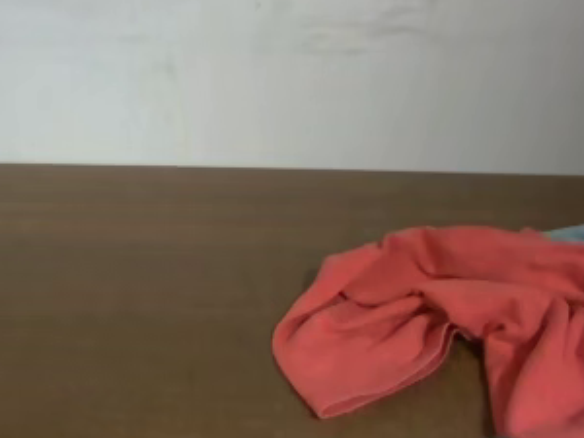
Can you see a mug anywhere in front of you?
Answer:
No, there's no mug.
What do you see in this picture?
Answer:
A crumpled coral-red cloth lies on the right side of a brown surface, with a bit of light blue material behind it and a whitish wall at the back.
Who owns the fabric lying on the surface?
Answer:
I can't tell from the photo.
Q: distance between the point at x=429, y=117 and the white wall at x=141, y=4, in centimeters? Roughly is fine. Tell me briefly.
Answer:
Roughly 28cm.
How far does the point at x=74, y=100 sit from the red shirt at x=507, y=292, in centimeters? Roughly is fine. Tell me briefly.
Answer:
Somewhere around 42cm.
